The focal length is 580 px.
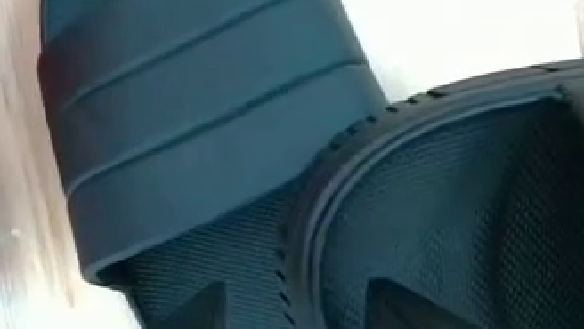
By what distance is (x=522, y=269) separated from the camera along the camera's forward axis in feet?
0.40

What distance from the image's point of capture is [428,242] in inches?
4.92

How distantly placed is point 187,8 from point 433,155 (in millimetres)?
74

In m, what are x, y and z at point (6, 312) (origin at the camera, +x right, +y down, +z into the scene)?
(-0.108, 0.056, 0.207)

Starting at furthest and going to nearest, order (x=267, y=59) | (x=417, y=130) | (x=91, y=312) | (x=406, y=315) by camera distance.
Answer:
1. (x=91, y=312)
2. (x=267, y=59)
3. (x=417, y=130)
4. (x=406, y=315)

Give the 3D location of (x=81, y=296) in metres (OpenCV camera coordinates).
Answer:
(-0.078, 0.049, 0.205)

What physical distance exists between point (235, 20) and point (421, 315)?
92mm

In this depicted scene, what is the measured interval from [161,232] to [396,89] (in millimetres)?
97

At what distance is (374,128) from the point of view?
121 mm

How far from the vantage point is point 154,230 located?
141 millimetres

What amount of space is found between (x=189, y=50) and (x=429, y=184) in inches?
2.72

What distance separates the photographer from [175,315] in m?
0.09

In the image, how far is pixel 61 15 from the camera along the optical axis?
0.551 feet

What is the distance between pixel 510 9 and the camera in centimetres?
19.6

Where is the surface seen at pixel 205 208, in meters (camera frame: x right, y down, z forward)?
(-0.021, 0.011, 0.140)

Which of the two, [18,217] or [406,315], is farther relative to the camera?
[18,217]

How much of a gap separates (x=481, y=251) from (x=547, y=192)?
0.060 feet

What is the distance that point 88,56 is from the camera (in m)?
0.15

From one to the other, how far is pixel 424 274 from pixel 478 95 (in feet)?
0.13

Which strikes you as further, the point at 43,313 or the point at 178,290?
the point at 43,313

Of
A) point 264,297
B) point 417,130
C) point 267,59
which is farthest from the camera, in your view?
point 264,297

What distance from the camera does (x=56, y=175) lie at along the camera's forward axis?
20.7 cm

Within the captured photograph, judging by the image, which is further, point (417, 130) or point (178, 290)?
point (178, 290)
